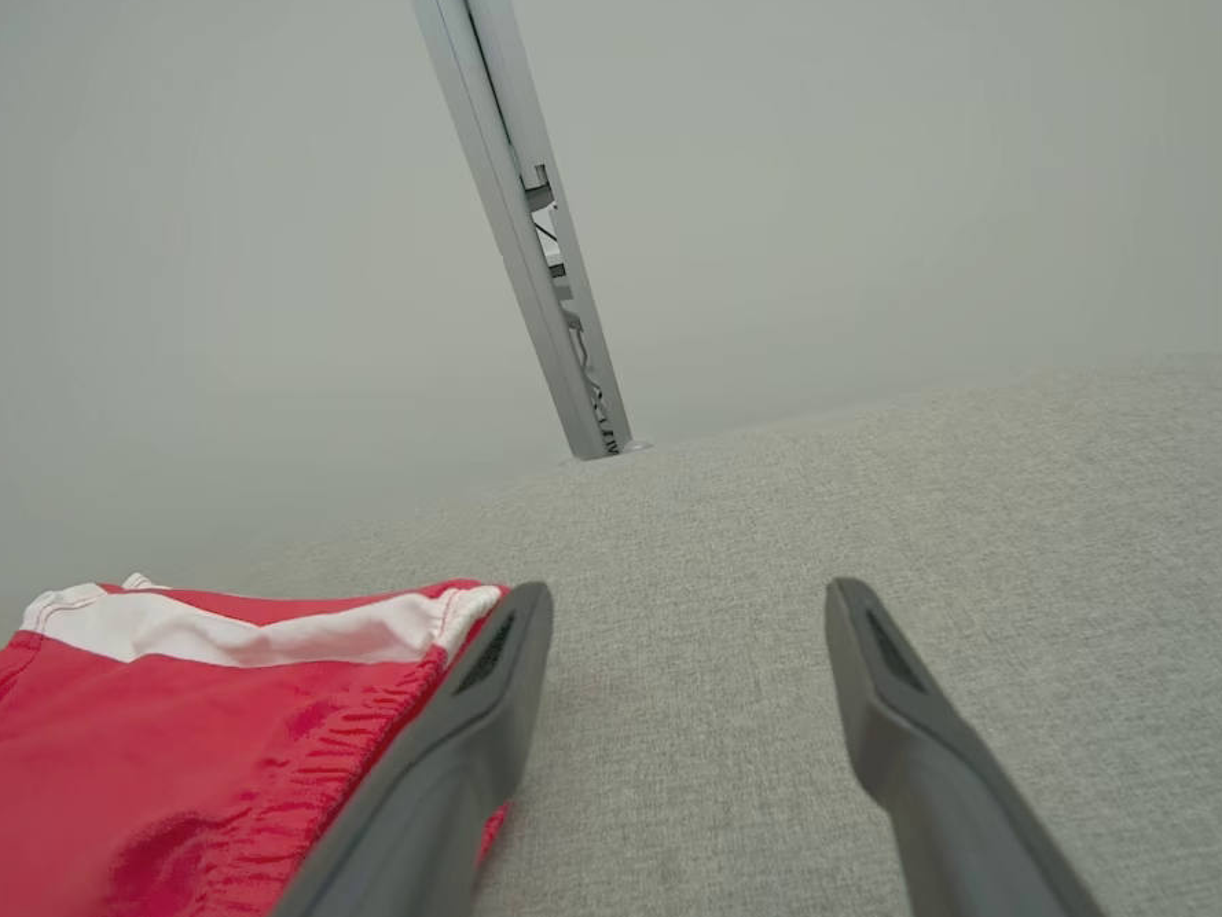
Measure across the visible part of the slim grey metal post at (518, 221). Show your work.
Real span ~ 6.8 cm
Edges: (490, 230), (565, 208)
Span in pixels = sqrt((565 - 490)**2 + (230 - 208)**2) = 78 px
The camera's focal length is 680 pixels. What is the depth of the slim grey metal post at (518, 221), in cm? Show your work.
Distance = focal length * real span / span in pixels = 680 * 6.8 / 78 = 59.3 cm
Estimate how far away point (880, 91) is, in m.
0.540
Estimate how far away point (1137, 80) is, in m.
0.533
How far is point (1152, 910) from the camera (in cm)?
14.4
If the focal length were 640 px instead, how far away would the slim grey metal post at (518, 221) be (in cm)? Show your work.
Distance = focal length * real span / span in pixels = 640 * 6.8 / 78 = 55.8 cm
